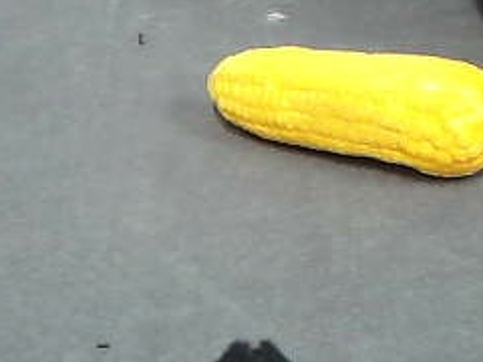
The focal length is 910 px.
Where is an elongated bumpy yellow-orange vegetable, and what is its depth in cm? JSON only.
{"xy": [433, 115], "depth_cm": 34.3}
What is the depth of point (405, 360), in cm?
28.5
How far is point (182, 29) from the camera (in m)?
0.506
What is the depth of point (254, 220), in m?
0.352
